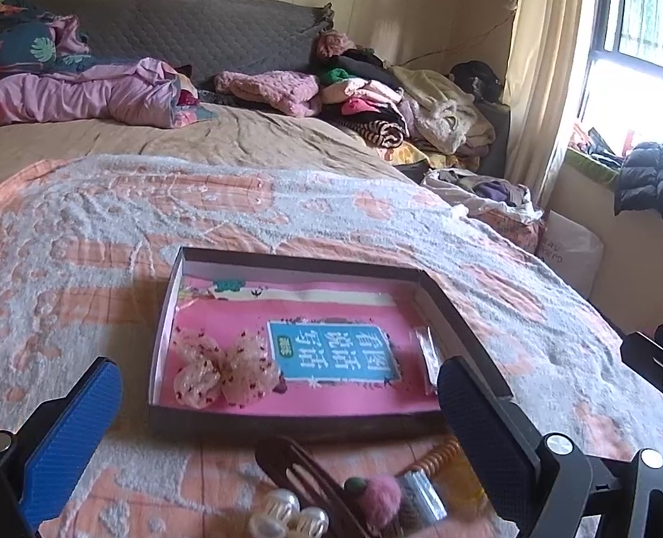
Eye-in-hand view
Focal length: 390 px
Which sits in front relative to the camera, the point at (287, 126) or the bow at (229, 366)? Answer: the bow at (229, 366)
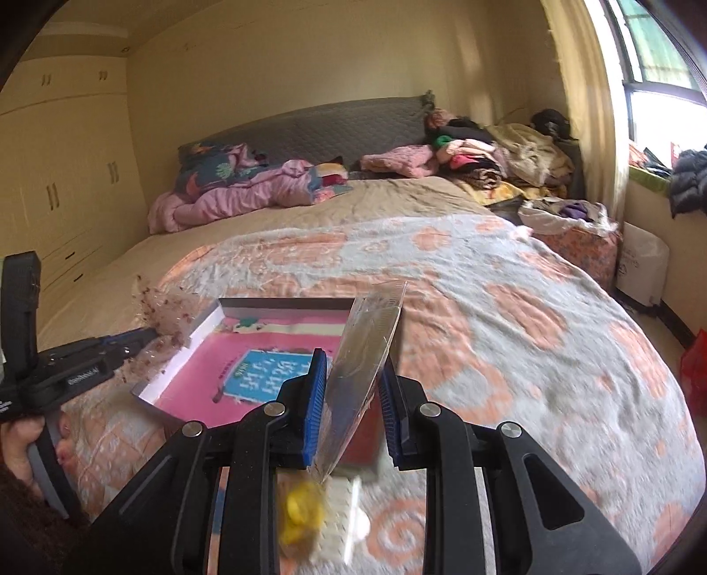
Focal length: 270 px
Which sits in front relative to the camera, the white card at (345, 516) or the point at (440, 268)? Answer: the white card at (345, 516)
